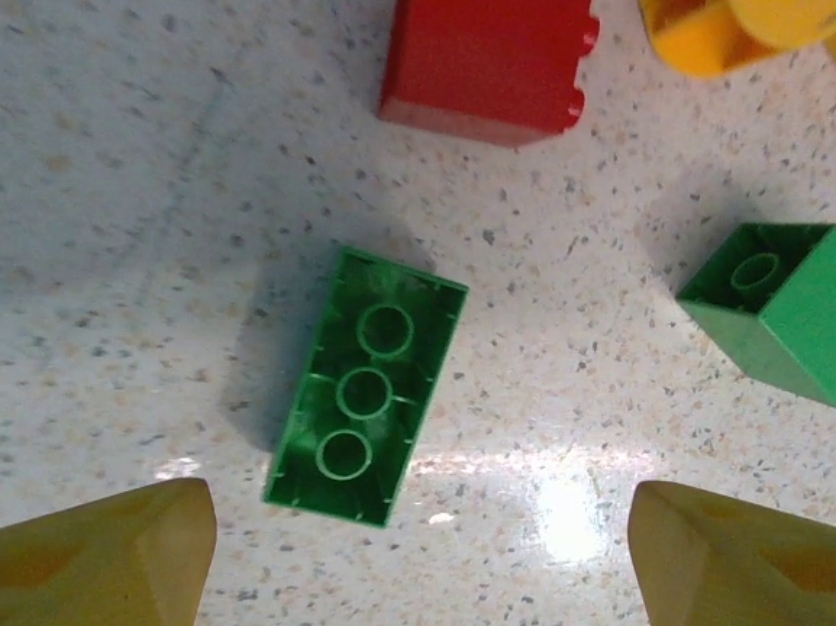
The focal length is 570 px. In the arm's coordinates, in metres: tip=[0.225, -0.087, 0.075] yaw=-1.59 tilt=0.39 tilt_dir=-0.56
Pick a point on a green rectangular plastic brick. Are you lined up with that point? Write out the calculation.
Green rectangular plastic brick: at (365, 384)
Going straight down, the gripper lands at: (383, 421)
Offset right in the image ≈ -0.003 m
Offset up in the image ≈ 0.007 m
Image right, in the arm's axes = (cos(yaw), sin(yaw)) = (cos(-1.59), sin(-1.59)) = (-0.019, -1.000)
Image up, in the arm's axes = (-sin(yaw), cos(yaw)) = (1.000, -0.019)
Move = offset right × image right + offset up × image up = -0.003 × (-0.019, -1.000) + 0.007 × (1.000, -0.019) = (0.007, 0.003) m
New position = tip + move = (0.225, -0.087) + (0.007, 0.003) = (0.232, -0.084) m
Length of the move = √(0.007² + 0.003²) = 0.008 m
Lined up (within 0.02 m)? 0.008 < 0.02, so yes
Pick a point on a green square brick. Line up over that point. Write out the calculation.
Green square brick: at (781, 312)
Going straight down, the gripper lands at: (383, 421)
Offset right in the image ≈ 0.099 m
Offset up in the image ≈ 0.025 m
Image right, in the arm's axes = (cos(yaw), sin(yaw)) = (cos(-1.59), sin(-1.59)) = (-0.019, -1.000)
Image up, in the arm's axes = (-sin(yaw), cos(yaw)) = (1.000, -0.019)
Move = offset right × image right + offset up × image up = 0.099 × (-0.019, -1.000) + 0.025 × (1.000, -0.019) = (0.023, -0.099) m
New position = tip + move = (0.225, -0.087) + (0.023, -0.099) = (0.248, -0.186) m
Length of the move = √(0.023² + (-0.099)²) = 0.102 m
Lined up to begin with (within 0.02 m)? 0.102 ≥ 0.02, so no
